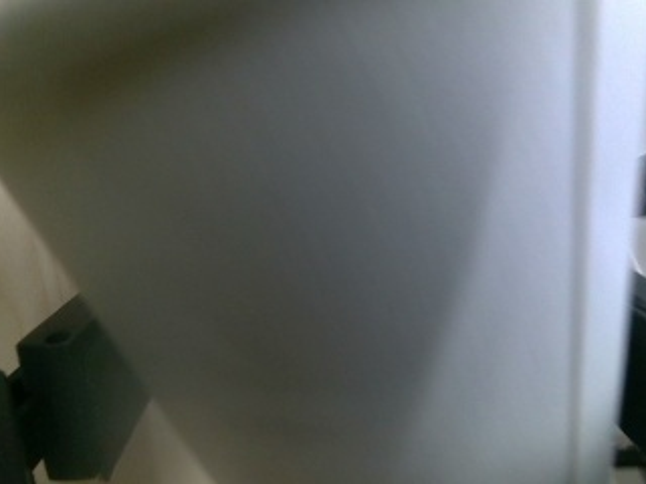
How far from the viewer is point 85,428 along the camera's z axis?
2.63 inches

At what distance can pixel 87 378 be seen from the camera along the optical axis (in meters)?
0.065

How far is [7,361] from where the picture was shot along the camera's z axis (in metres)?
0.106

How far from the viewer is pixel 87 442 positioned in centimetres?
6.8

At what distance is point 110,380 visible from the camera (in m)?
0.070

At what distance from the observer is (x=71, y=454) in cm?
6.8

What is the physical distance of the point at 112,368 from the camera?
70 millimetres

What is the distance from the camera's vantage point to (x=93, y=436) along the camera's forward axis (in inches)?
2.68

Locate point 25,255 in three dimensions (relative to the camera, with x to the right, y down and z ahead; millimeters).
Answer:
(-81, 4, 119)

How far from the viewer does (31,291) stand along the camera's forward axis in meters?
0.117

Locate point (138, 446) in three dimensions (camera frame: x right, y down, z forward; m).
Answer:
(-0.047, 0.052, 0.111)

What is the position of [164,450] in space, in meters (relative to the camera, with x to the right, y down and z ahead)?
(-0.045, 0.059, 0.124)
